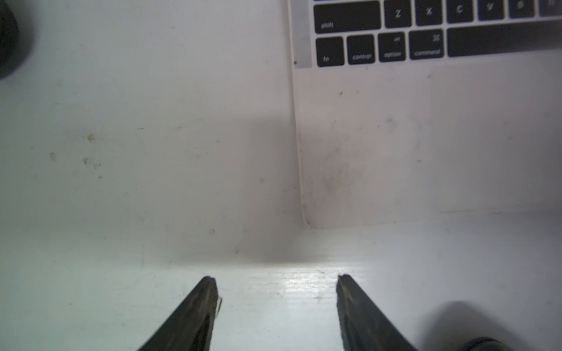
Lateral offset direction of the silver laptop relative to the TCP: left or right? Tell me briefly.
The answer is right.

From the end effector's own viewpoint, up or down to point at the silver laptop? Tell me briefly.
Up.

Along the approach vector, what's the offset from the TCP to the silver laptop? Tell me briefly.
About 69 millimeters along the axis.

